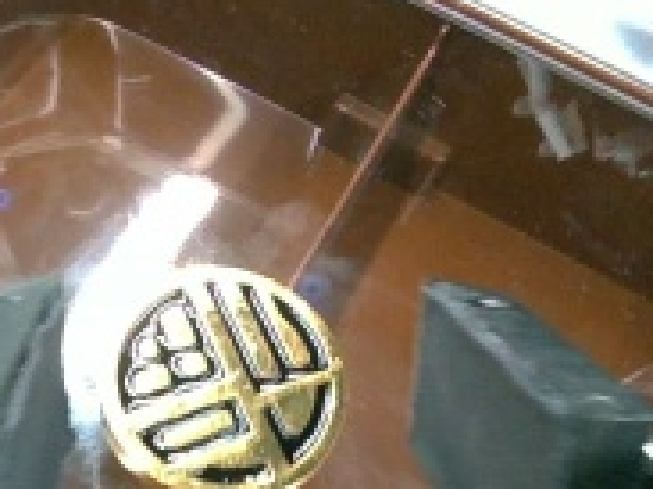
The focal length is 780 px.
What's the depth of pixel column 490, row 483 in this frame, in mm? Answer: 90 mm
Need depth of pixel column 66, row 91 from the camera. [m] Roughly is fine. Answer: 0.23 m
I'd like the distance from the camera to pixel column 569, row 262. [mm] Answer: 233 mm
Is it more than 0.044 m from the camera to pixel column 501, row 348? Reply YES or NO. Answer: YES
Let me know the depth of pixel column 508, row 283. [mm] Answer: 226 mm
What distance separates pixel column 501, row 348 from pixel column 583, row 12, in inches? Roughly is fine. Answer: 9 in
